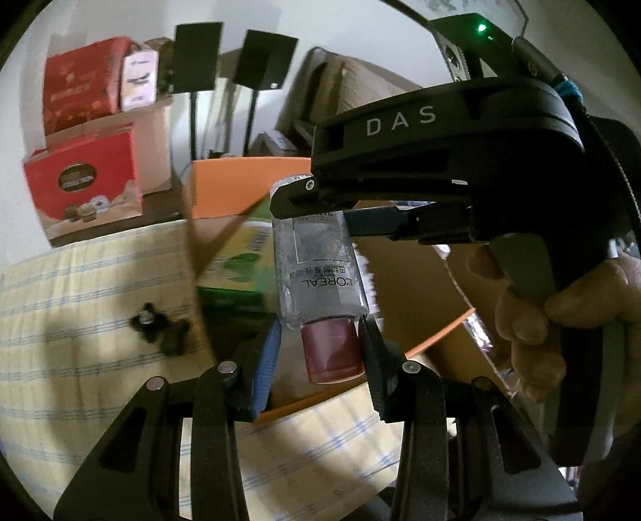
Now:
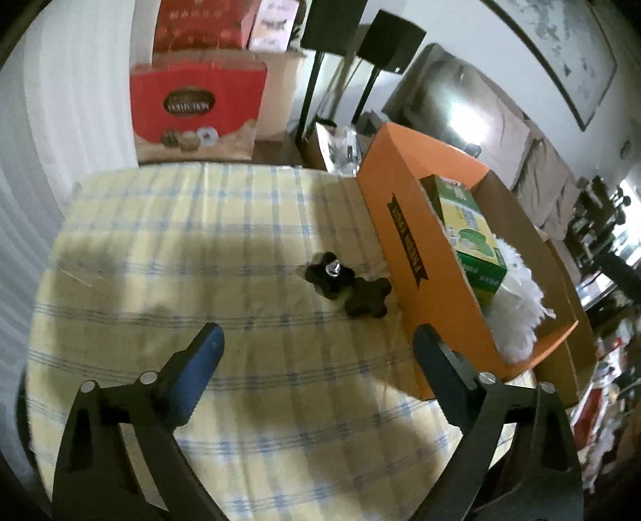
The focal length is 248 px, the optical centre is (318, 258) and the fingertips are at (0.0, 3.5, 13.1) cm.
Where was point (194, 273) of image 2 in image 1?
[65, 336]
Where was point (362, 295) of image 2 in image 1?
[168, 337]
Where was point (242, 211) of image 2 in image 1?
[95, 279]
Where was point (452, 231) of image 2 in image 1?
[218, 263]
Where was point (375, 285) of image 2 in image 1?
[176, 326]
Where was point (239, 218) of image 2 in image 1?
[93, 286]
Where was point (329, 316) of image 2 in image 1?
[150, 358]
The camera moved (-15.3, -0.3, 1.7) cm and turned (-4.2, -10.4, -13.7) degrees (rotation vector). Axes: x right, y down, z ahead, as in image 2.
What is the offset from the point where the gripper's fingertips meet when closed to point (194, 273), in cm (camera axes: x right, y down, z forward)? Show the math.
Match in image 1: (65, 336)
Lens distortion: too large to triangulate
Depth ≈ 18.7 cm
Right of the camera ≈ -10.3 cm
Down from the camera ≈ 1.2 cm
Offset = (right, down, depth) - fingertips = (-10.3, 1.2, 18.7) - (0.0, 3.5, 13.1) = (-10.3, -2.3, 5.6) cm
Is that point where the fingertips would close? no
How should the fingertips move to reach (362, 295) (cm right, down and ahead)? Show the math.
Match in image 1: (168, 337)
Lens distortion: too large to triangulate
Depth ≈ 20.3 cm
Right of the camera = (x - centre x) * depth / focal length = (362 - 318) * 20.3 / 248 = 3.6 cm
Down from the camera = (y - centre y) * depth / focal length = (295 - 258) * 20.3 / 248 = 3.0 cm
Offset = (right, down, depth) - fingertips = (3.6, 3.0, 20.3) - (0.0, 3.5, 13.1) = (3.6, -0.5, 7.2) cm
Is that point where the fingertips would close? no
